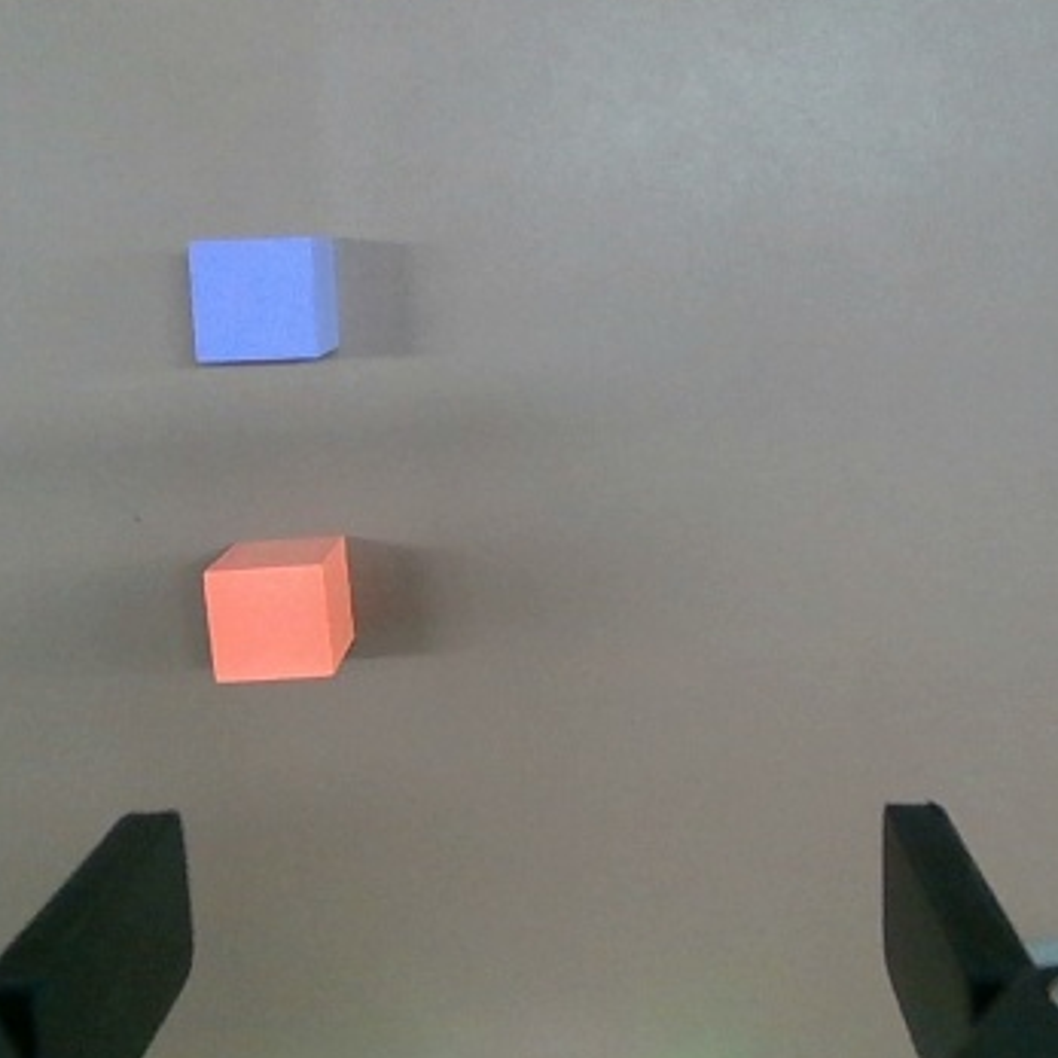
Side to side, the width of the orange block at <278, 611> is about 8 cm.
Along the camera's viewing axis, the purple block at <263, 300> is 58 cm out.
The depth at the orange block at <278, 611> is 61 cm.
